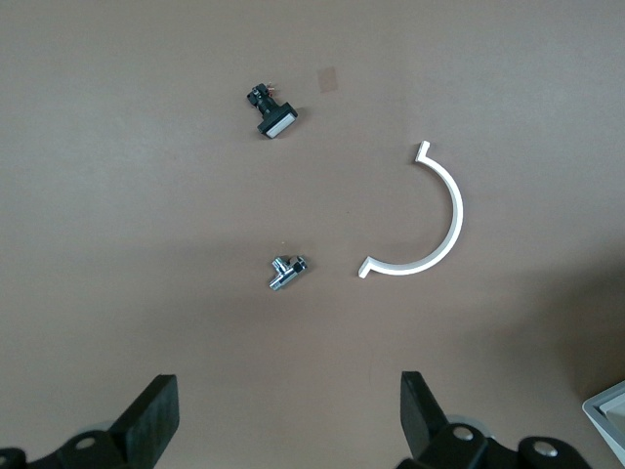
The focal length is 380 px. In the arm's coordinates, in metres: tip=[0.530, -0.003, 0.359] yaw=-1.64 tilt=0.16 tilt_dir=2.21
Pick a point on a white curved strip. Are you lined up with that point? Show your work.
White curved strip: at (372, 264)
Spot straight below the gripper: (339, 234)
Gap right in the image ≈ 0.045 m
Gap up in the image ≈ -0.036 m
Image right, in the arm's axes = (cos(yaw), sin(yaw)) = (cos(-1.64), sin(-1.64)) = (-0.069, -0.998)
Image up, in the arm's axes = (-sin(yaw), cos(yaw)) = (0.998, -0.069)
Move = gap right × image right + gap up × image up = 0.045 × (-0.069, -0.998) + (-0.036) × (0.998, -0.069) = (-0.039, -0.042) m
New position = tip + move = (0.530, -0.003) + (-0.039, -0.042) = (0.491, -0.045) m
Length of the move = √((-0.039)² + (-0.042)²) = 0.057 m
Lined up (within 0.02 m)? 0.057 ≥ 0.02, so no
